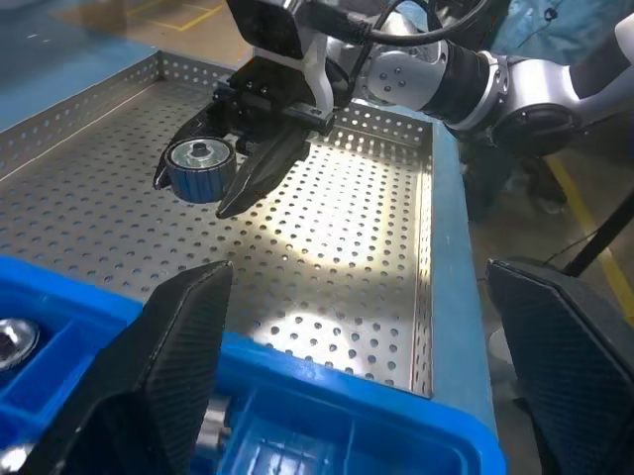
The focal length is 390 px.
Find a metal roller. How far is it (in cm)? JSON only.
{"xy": [201, 163], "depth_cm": 20.7}
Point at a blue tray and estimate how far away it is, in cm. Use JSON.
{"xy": [304, 418], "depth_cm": 21.0}
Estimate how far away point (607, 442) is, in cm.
6.1
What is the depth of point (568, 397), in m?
0.069
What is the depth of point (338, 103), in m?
0.284
